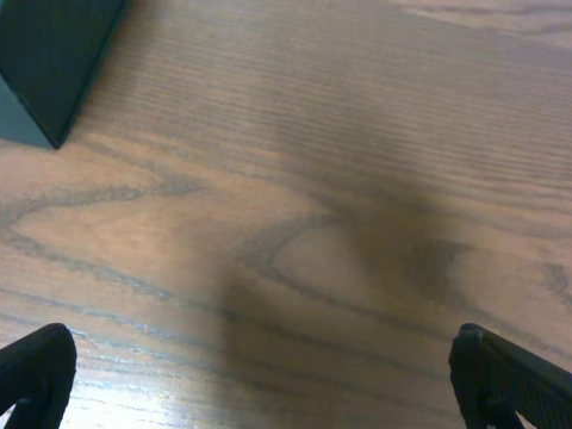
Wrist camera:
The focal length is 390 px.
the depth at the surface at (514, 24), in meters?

0.309 m.

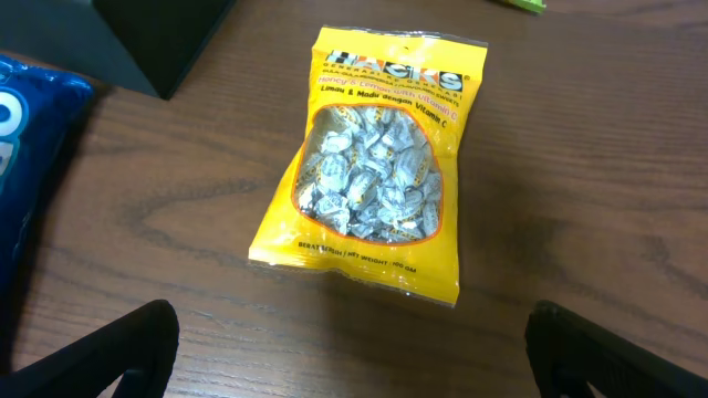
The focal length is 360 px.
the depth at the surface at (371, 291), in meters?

0.198 m.

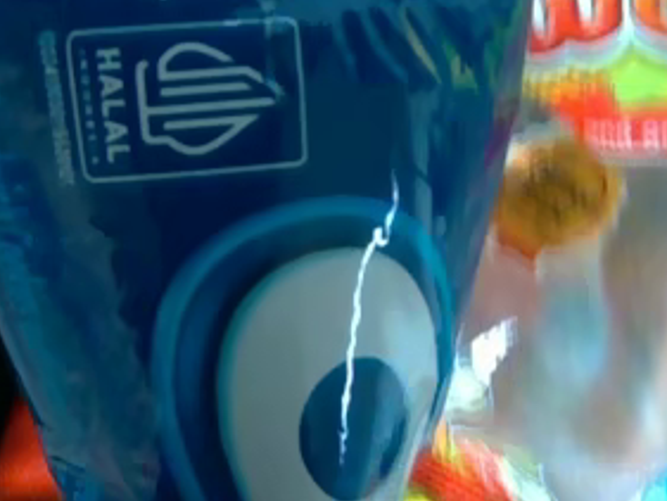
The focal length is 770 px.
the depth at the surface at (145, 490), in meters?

0.059 m.

